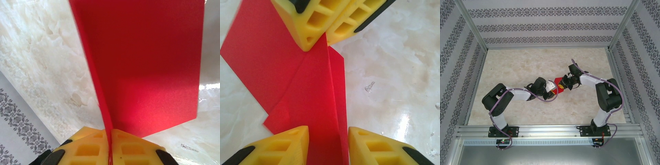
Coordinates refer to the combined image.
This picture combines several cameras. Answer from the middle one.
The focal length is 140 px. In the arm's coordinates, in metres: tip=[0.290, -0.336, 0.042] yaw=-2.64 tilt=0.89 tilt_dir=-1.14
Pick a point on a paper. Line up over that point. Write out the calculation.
Paper: at (313, 96)
Spot straight below the gripper: (328, 133)
Error right in the picture ≈ -0.012 m
Error up in the picture ≈ 0.026 m
Picture right, in the arm's axes = (cos(yaw), sin(yaw)) = (cos(-2.64), sin(-2.64)) = (-0.877, -0.481)
Picture up, in the arm's axes = (-sin(yaw), cos(yaw)) = (0.481, -0.877)
Move = error right × picture right + error up × picture up = -0.012 × (-0.877, -0.481) + 0.026 × (0.481, -0.877) = (0.023, -0.017) m
Goal = tip + move = (0.290, -0.336) + (0.023, -0.017) = (0.313, -0.353) m
Length of the move = √(0.023² + (-0.017)²) = 0.029 m
Lined up already (within 0.02 m)? 0.029 ≥ 0.02, so no
